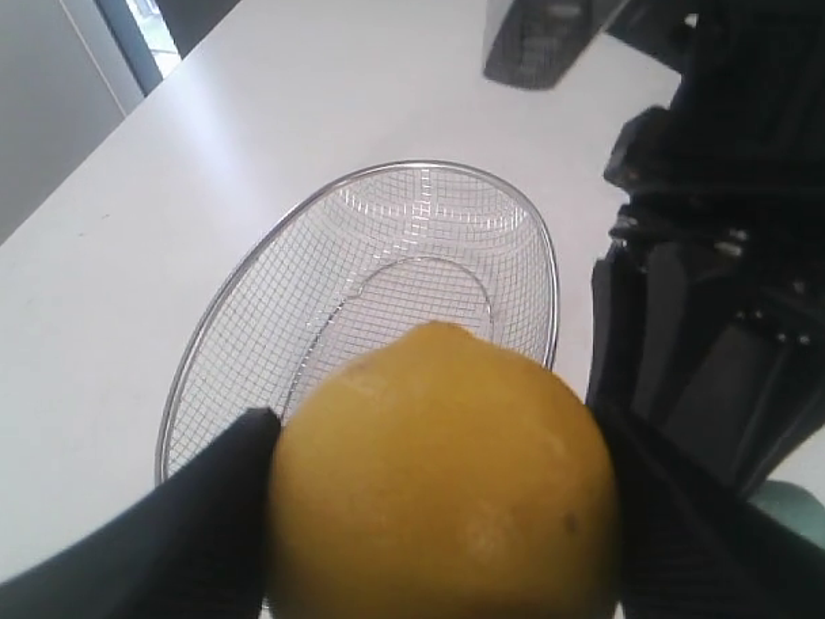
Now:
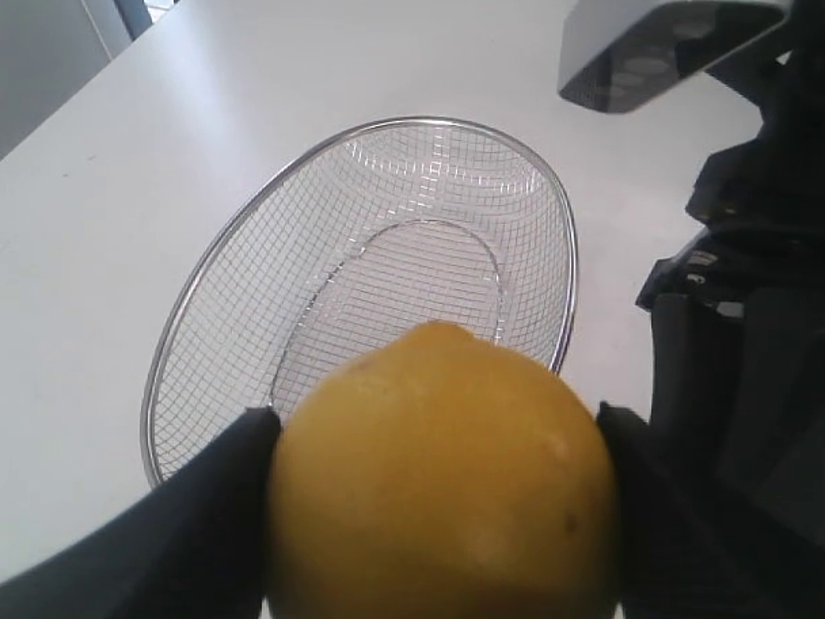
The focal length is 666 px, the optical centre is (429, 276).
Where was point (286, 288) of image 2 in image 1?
[289, 331]
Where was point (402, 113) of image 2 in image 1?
[395, 155]
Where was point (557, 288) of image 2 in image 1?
[542, 317]
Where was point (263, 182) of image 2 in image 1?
[267, 230]
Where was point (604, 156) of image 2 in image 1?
[589, 185]
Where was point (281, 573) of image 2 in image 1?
on the gripper
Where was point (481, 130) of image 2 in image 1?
[465, 171]
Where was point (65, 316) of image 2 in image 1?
[86, 369]
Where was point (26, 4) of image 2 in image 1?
[42, 71]
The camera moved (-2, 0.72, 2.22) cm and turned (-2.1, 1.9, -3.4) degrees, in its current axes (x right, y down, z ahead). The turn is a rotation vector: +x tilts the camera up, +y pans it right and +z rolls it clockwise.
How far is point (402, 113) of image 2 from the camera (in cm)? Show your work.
In image 1: (395, 155)
Lens distortion: small
With the camera's turn undone = (395, 155) rotated by (2.1, -1.9, 3.4) degrees = (381, 127)
Parallax in x = 381 - 402 = -21 px
Pixels from centre = 381 - 429 = -48 px
Depth = (focal length × move right - pixels from centre × move ahead) / parallax = (666 × (-2) - (-48) × 2.22) / (-21) = (-1332 - (-106.56)) / (-21) = -1225.44 / (-21) = 58.4 cm
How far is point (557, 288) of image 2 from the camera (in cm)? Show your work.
In image 1: (542, 317)
Lens distortion: small
With the camera's turn undone = (542, 317) rotated by (2.1, -1.9, 3.4) degrees = (517, 298)
Parallax in x = 517 - 557 = -40 px
Pixels from centre = 517 - 429 = 88 px
Depth = (focal length × move right - pixels from centre × move ahead) / parallax = (666 × (-2) - 88 × 2.22) / (-40) = (-1332 - 195.36) / (-40) = -1527.36 / (-40) = 38.2 cm
